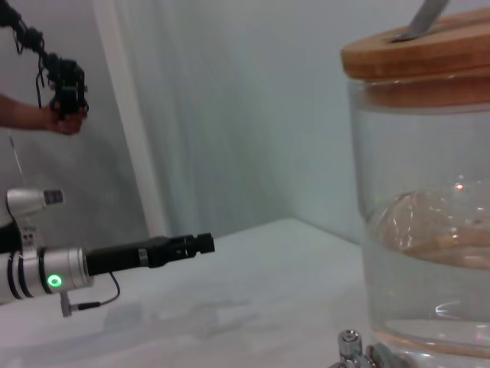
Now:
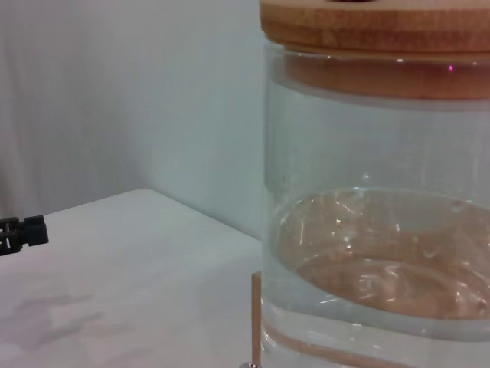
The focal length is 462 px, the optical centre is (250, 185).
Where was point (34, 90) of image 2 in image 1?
[199, 138]
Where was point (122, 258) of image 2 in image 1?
[269, 273]
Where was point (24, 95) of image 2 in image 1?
[191, 142]
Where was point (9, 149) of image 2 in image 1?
[181, 188]
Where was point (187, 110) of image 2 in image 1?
[322, 142]
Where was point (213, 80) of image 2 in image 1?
[343, 112]
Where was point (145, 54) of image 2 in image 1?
[285, 97]
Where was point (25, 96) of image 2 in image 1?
[193, 144]
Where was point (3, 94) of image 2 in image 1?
[176, 143]
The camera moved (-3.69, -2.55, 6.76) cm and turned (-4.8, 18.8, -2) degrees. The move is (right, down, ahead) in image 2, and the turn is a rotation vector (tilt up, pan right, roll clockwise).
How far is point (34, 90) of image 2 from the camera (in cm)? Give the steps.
In image 1: (199, 138)
Lens distortion: small
Corrected for the turn = (199, 138) rotated by (4.8, -18.8, 2) degrees = (34, 87)
Shift in y = 87 - 90 = -3 px, too small to triangulate
Depth ≈ 97.8 cm
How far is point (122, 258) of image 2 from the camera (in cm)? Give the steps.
In image 1: (269, 273)
Lens distortion: small
Corrected for the turn = (269, 273) rotated by (4.8, -18.8, 2) degrees = (112, 234)
Shift in y = 234 - 258 = -24 px
Pixels from centre = 234 - 185 = 49 px
Depth = (focal length × move down - pixels from centre × move ahead) / shift = (462 × (-2.55) - 49 × 6.76) / (-24) = (-1178.1 - 331.24) / (-24) = -1509.34 / (-24) = 62.9 cm
